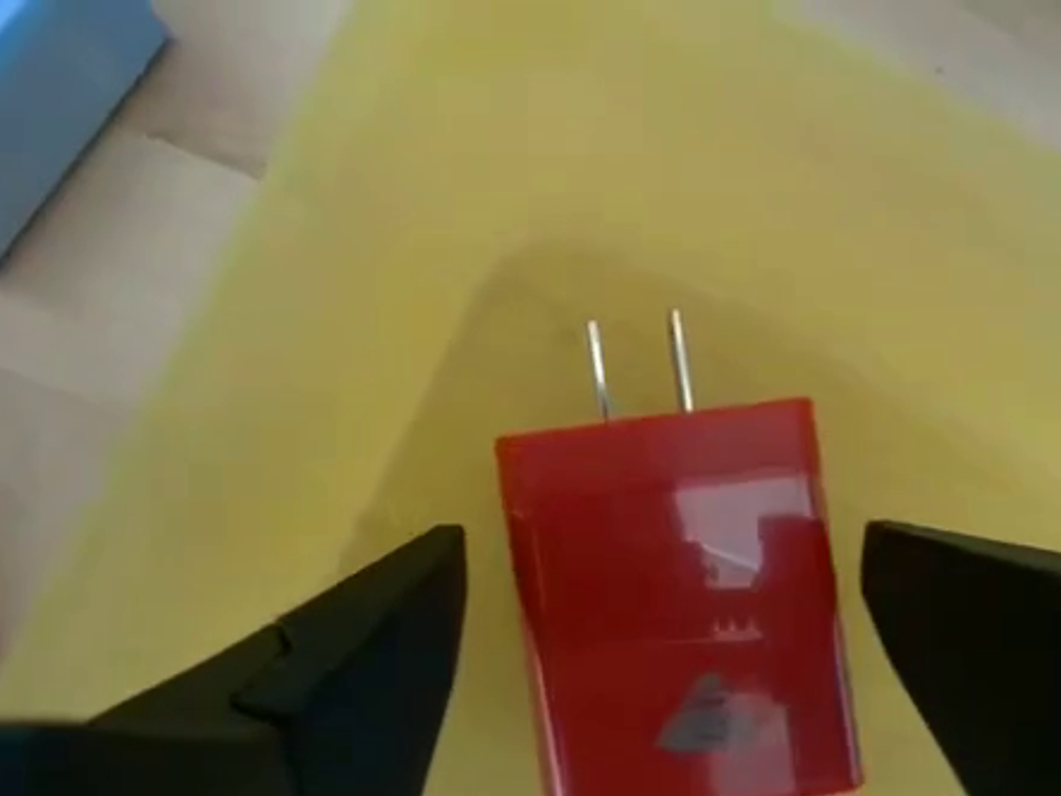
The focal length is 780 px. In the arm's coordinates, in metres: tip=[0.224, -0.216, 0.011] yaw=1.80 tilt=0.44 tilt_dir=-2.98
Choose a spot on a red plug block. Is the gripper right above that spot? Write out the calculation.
Red plug block: pixel (665, 503)
Where the gripper would land: (679, 559)
Offset right in the picture ≈ -0.002 m
Offset up in the picture ≈ 0.008 m
Picture right, in the arm's axes = (cos(yaw), sin(yaw)) = (cos(1.80), sin(1.80)) = (-0.227, 0.974)
Picture up, in the arm's axes = (-sin(yaw), cos(yaw)) = (-0.974, -0.227)
Move = offset right × picture right + offset up × picture up = -0.002 × (-0.227, 0.974) + 0.008 × (-0.974, -0.227) = (-0.007, -0.004) m
Target = tip + move = (0.224, -0.216) + (-0.007, -0.004) = (0.217, -0.220) m
Length of the move = √((-0.007)² + (-0.004)²) = 0.008 m
Lined up (within 0.02 m)? 0.008 < 0.02, so yes
